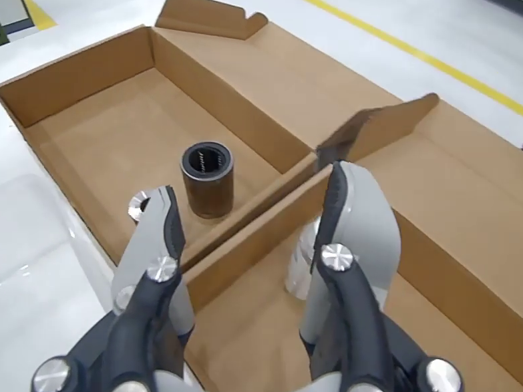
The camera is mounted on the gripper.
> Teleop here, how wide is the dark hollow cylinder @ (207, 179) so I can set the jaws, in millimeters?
48 mm
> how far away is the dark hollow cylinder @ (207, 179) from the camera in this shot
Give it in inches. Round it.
12 in
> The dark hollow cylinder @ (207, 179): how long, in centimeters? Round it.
8 cm
